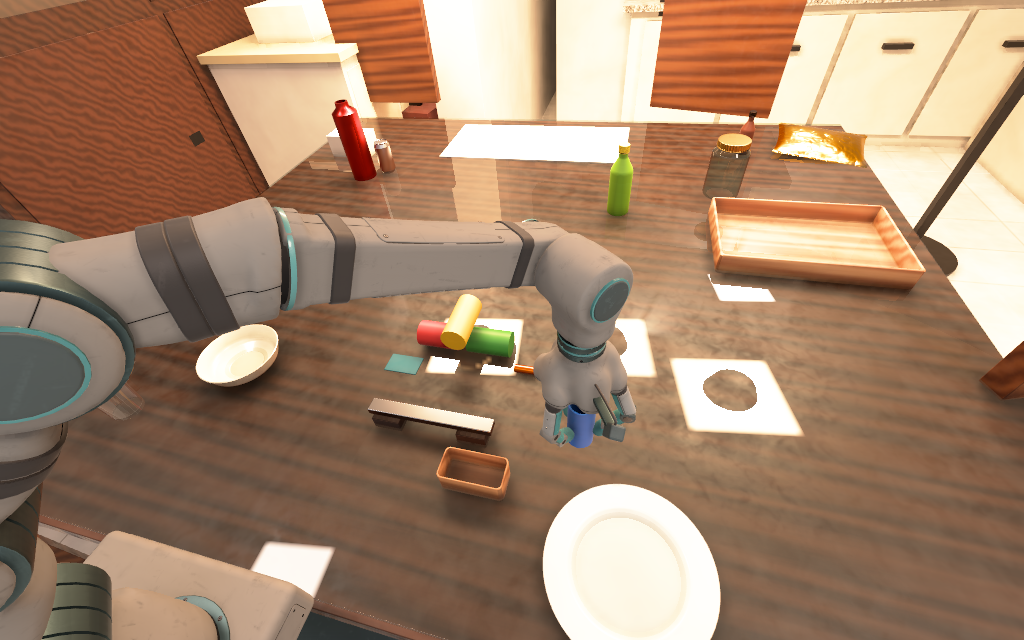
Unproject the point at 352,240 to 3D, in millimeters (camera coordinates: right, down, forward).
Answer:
(-121, -60, 325)

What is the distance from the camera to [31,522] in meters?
0.31

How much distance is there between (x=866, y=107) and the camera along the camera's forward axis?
9.919 ft

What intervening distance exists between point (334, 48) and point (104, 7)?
921 millimetres

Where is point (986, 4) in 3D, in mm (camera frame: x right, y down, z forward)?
(2825, -1878, 2555)

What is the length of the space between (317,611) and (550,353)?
56.3 centimetres

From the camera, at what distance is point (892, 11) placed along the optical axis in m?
2.67

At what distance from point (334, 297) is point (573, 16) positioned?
365.9cm

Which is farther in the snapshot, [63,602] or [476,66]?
[476,66]

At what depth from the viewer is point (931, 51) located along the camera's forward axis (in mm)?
2737

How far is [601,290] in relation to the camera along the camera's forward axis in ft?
1.37

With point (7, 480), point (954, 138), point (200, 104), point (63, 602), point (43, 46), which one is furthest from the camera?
point (954, 138)

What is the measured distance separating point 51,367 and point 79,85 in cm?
241.9

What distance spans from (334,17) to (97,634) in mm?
2495

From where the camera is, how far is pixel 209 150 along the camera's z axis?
2374mm

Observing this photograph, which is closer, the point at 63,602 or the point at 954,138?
the point at 63,602

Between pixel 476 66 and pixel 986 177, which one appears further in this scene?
pixel 986 177

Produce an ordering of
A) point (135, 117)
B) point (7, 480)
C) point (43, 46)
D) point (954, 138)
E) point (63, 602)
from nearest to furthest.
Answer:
point (7, 480) → point (63, 602) → point (43, 46) → point (135, 117) → point (954, 138)

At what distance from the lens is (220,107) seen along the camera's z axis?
2406 mm

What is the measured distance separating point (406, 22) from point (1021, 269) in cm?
327.5

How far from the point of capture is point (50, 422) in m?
0.25

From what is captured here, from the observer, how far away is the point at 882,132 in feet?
10.18

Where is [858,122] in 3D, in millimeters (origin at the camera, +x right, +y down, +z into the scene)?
(2500, -1425, 3096)
